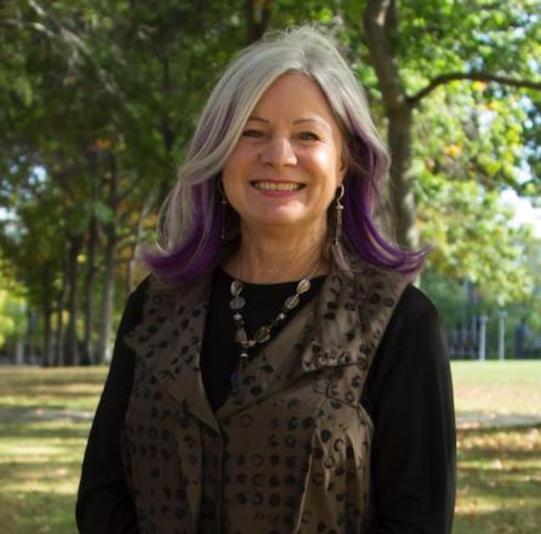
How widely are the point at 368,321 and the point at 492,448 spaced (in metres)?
9.99

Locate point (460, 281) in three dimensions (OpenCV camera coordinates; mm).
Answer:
(8710, 685, 49438)

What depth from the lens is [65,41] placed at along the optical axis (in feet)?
62.1

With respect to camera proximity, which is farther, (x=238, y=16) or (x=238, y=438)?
(x=238, y=16)

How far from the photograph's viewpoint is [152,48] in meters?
21.2

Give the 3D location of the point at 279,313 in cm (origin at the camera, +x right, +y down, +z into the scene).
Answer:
(2, 11, 263)

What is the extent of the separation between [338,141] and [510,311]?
246 ft

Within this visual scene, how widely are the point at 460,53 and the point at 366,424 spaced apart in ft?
43.4

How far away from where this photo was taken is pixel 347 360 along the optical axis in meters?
2.42

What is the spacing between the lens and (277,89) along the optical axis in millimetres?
2547

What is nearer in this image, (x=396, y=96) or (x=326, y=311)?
(x=326, y=311)

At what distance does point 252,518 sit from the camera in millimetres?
2365

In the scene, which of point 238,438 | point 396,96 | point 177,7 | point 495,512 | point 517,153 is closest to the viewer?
point 238,438

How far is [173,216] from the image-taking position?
2.90 meters

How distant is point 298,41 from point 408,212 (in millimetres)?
10620

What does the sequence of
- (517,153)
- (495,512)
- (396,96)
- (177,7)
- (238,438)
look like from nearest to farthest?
(238,438) < (495,512) < (396,96) < (517,153) < (177,7)

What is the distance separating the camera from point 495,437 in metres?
13.1

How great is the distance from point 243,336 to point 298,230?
0.30 metres

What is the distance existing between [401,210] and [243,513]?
35.9 ft

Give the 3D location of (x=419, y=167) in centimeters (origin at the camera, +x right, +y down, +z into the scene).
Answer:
(263, -176, 1903)

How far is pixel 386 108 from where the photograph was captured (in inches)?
523

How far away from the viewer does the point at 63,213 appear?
33406 mm
